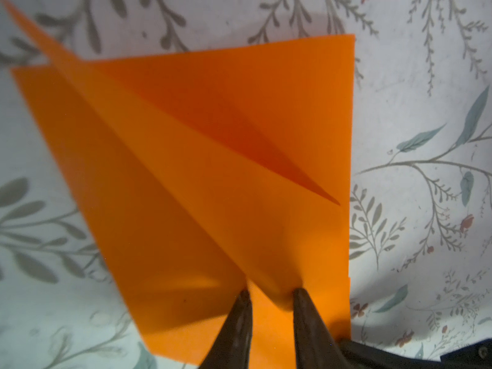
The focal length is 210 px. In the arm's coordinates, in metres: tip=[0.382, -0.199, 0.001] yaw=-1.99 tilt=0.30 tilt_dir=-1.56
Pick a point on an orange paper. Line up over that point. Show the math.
Orange paper: at (200, 146)
Where the gripper would land: (271, 297)
Offset right in the image: about -0.023 m
Offset up in the image: about 0.067 m
Image right, in the arm's axes = (cos(yaw), sin(yaw)) = (cos(-1.99), sin(-1.99)) = (-0.407, -0.913)
Image up, in the arm's axes = (-sin(yaw), cos(yaw)) = (0.913, -0.407)
Move = offset right * image right + offset up * image up = -0.023 * (-0.407, -0.913) + 0.067 * (0.913, -0.407) = (0.071, -0.006) m
New position = tip + move = (0.382, -0.199) + (0.071, -0.006) = (0.453, -0.205) m
Distance to move = sqrt(0.071^2 + (-0.006)^2) = 0.071 m
Lined up before moving (within 0.02 m)? 0.071 >= 0.02, so no
